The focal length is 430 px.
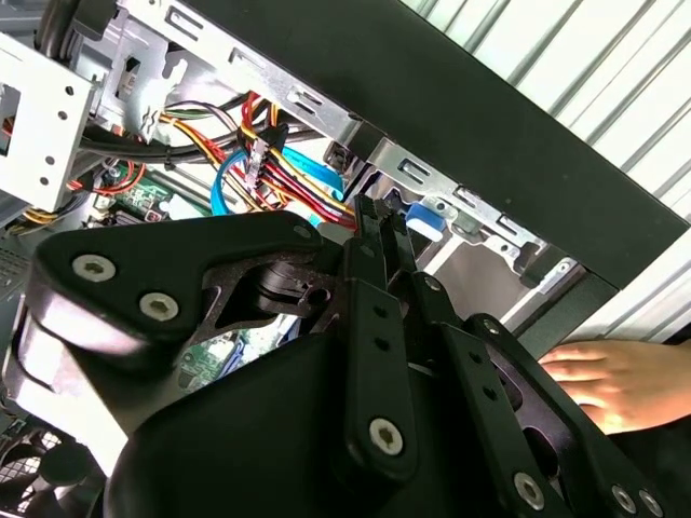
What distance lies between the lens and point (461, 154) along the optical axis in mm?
152

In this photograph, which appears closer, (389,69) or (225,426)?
(225,426)

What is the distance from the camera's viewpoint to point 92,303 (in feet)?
0.211

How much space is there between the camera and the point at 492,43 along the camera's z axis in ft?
0.950

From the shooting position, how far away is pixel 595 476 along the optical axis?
8.2 centimetres

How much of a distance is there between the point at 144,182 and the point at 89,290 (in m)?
0.289

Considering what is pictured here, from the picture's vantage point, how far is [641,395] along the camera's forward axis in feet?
1.317

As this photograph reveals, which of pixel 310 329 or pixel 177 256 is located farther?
pixel 310 329

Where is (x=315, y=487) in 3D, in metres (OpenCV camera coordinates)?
(-0.004, 0.033, 0.060)

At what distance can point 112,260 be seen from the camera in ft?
0.241

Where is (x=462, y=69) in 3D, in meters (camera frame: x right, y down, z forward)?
(0.038, -0.061, 0.137)

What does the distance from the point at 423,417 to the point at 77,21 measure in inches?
6.04

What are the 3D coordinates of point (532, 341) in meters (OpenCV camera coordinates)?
(0.086, 0.039, 0.195)

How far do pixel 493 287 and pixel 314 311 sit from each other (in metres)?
0.159

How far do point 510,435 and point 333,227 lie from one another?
90mm

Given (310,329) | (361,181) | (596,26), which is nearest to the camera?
(310,329)

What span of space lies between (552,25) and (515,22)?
0.025 m

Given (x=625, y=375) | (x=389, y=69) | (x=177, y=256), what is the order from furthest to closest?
(x=625, y=375) → (x=389, y=69) → (x=177, y=256)

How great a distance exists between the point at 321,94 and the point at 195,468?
123 mm

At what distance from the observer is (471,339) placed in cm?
10.1

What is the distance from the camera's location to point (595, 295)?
0.181 meters

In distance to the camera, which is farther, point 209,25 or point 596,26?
point 596,26

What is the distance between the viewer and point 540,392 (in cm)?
10.4
